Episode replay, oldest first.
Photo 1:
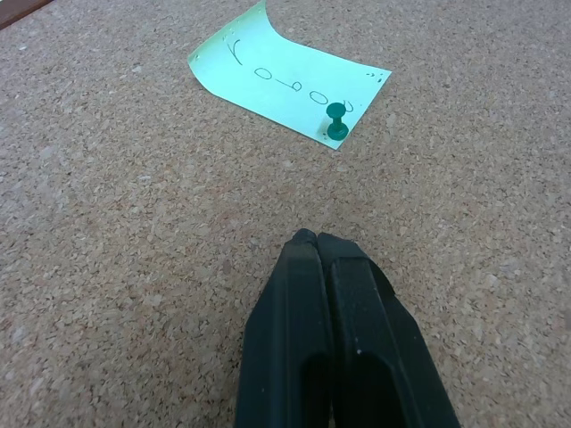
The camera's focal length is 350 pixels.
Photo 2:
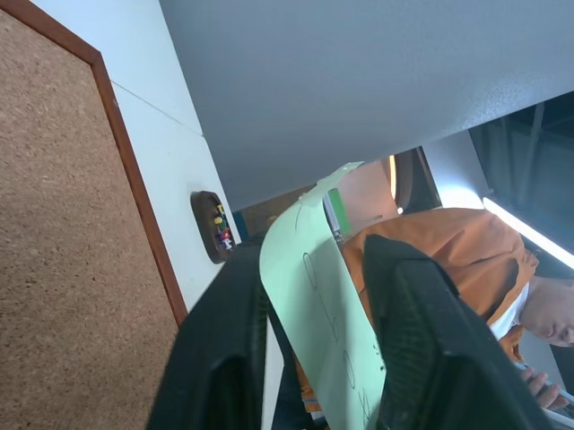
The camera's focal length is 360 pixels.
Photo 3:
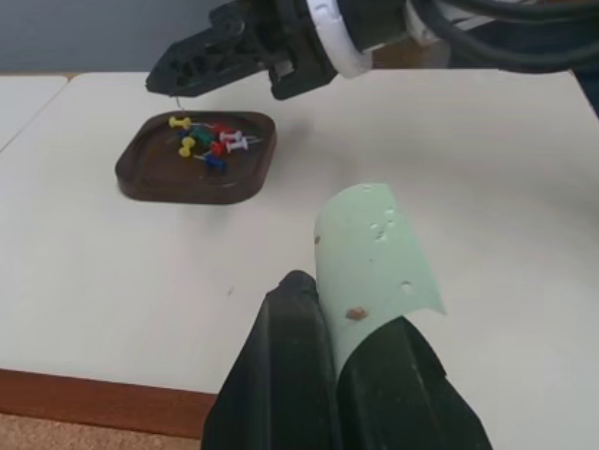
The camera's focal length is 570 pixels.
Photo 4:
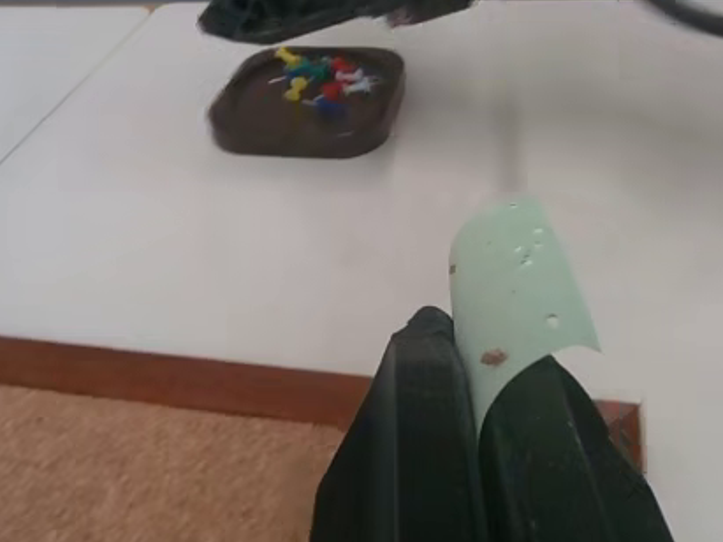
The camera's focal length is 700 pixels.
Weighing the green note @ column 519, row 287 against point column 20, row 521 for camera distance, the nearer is the green note @ column 519, row 287.
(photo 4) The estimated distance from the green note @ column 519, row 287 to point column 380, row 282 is 17.6 centimeters.
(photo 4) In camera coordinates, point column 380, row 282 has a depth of 26.0 centimeters.
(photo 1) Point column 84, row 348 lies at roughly 9.0 centimeters from the camera.
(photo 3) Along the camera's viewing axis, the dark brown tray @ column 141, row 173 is 34.0 centimeters out.
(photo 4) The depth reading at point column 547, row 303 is 8.1 centimeters.
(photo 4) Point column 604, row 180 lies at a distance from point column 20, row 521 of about 25.0 centimeters.
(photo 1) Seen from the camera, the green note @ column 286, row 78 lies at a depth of 14.8 centimeters.
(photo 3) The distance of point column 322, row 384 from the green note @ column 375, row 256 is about 2.9 centimeters.
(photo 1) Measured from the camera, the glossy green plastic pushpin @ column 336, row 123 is 12.8 centimeters away.
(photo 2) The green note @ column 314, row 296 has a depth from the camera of 9.2 centimeters.
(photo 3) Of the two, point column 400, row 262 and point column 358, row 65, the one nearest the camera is point column 400, row 262.
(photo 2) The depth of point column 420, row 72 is 74.7 centimeters.
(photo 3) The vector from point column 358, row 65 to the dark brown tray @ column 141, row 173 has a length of 15.3 centimeters.
